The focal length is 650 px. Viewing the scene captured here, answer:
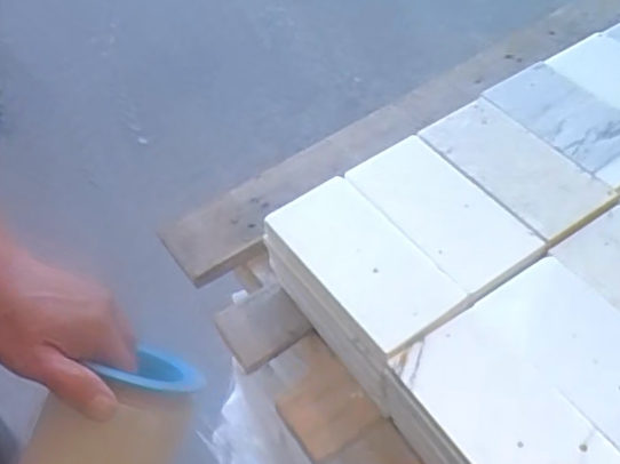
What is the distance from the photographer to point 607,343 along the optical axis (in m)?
0.43

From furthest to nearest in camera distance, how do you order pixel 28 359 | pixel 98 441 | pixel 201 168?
pixel 201 168 > pixel 98 441 > pixel 28 359

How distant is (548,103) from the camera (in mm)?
581

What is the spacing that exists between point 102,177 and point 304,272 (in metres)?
1.47

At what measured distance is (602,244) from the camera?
18.88 inches

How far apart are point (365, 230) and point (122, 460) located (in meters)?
0.49

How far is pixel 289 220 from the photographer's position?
1.655 ft

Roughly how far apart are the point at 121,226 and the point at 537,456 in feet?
5.06

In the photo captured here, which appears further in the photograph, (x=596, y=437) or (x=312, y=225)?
(x=312, y=225)

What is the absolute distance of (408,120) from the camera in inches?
28.29

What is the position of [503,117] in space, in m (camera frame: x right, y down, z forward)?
(0.170, -0.101, 0.573)

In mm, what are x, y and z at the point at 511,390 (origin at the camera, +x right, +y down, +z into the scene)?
(128, 100, 414)

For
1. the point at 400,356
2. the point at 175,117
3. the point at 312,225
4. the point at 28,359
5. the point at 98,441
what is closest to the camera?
the point at 28,359

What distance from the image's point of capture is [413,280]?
0.47 meters

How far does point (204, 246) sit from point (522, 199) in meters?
0.28

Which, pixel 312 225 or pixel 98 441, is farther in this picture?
pixel 98 441

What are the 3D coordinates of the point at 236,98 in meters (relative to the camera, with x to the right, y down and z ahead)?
(-0.227, -0.410, 2.010)

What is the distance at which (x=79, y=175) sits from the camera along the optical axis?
6.066ft

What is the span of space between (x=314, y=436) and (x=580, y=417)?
18.7cm

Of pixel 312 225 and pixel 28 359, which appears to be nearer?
pixel 28 359

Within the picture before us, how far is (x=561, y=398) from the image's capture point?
1.341ft

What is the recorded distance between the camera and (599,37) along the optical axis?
2.065ft

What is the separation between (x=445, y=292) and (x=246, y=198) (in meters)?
0.25
